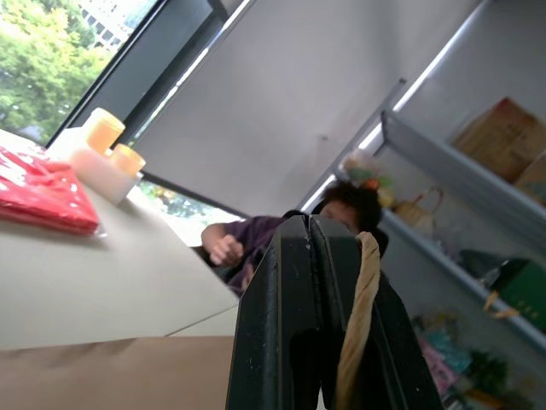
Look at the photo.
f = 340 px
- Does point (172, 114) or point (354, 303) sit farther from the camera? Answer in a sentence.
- Point (172, 114) is more distant.
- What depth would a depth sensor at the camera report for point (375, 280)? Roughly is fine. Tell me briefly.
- Estimated at 6 cm.
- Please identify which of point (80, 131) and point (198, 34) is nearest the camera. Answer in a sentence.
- The nearer one is point (80, 131).
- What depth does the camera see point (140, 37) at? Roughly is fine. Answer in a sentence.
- That's 101 cm.
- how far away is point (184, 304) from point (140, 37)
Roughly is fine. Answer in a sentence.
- My estimate is 87 cm.
